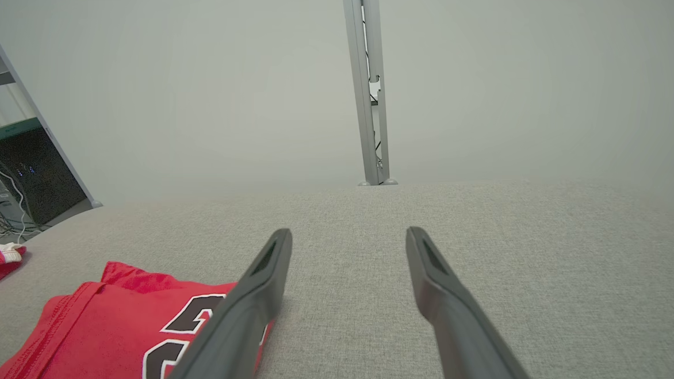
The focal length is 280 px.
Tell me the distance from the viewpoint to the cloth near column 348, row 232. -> The distance between the camera and the cloth near column 348, row 232 comes out to 34.3 centimetres.
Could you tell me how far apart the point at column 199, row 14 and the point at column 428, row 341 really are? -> A string stretched from the point at column 199, row 14 to the point at column 428, row 341 would measure 78.1 centimetres.
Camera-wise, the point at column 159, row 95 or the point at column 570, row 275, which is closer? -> Of the point at column 159, row 95 and the point at column 570, row 275, the lower depth value goes to the point at column 570, row 275.
